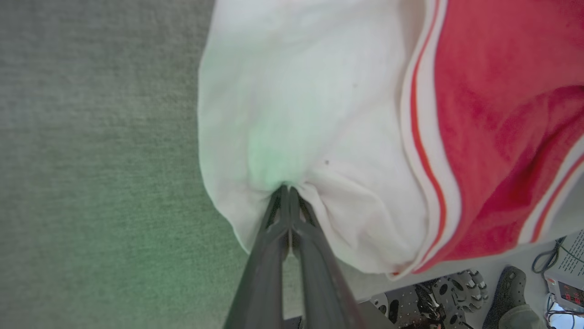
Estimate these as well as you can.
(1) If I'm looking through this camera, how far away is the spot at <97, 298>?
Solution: Approx. 8.1 centimeters
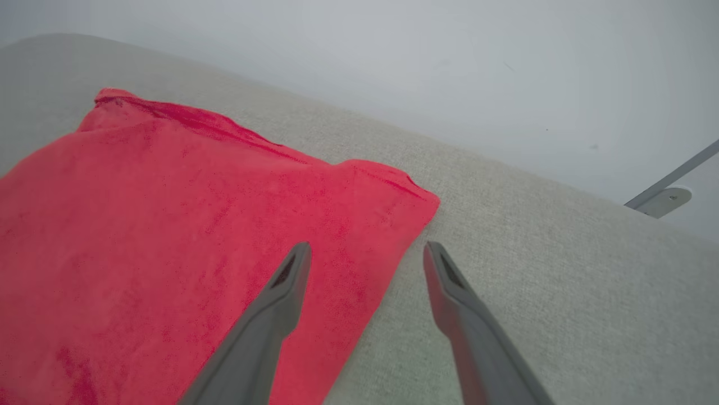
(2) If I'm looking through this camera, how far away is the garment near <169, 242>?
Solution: Approx. 21.2 centimeters
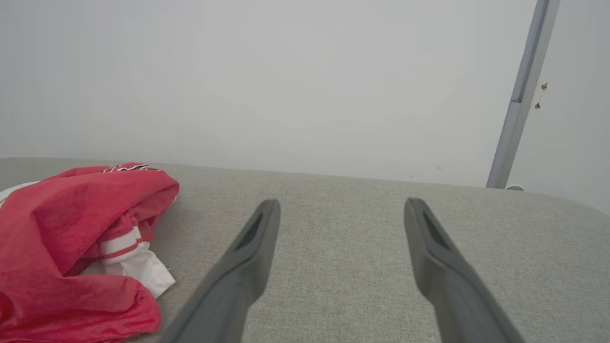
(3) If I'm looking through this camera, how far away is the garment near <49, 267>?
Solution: Approx. 19.5 centimeters
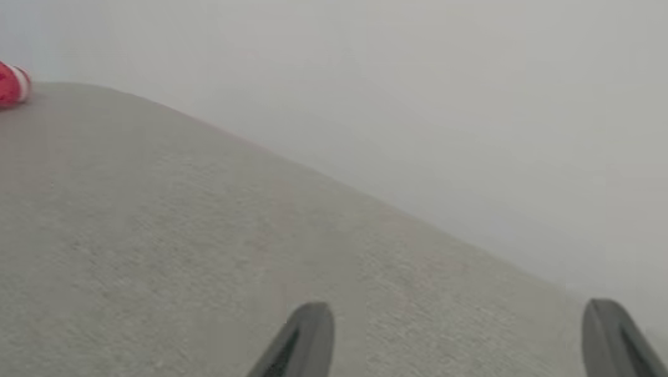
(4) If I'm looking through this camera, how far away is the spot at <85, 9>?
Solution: Approx. 79.8 centimeters
